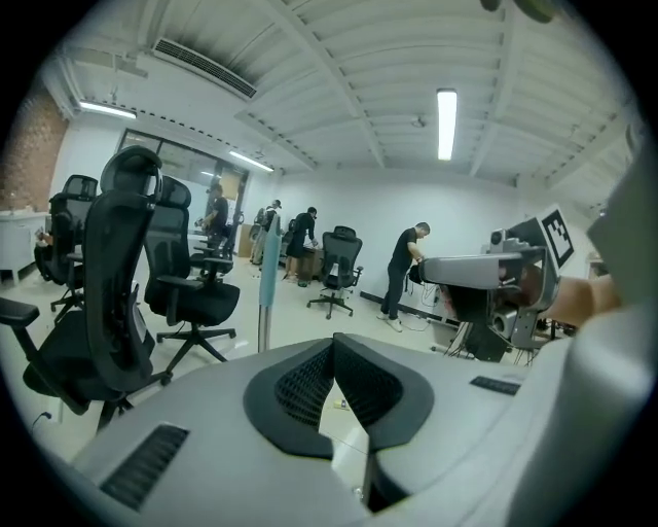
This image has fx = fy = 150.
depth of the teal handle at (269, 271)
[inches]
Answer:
7.1 inches.
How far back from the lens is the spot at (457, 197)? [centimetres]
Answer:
217.2 centimetres.
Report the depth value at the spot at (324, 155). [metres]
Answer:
3.172 metres.
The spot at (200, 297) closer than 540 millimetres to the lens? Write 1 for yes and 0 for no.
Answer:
0
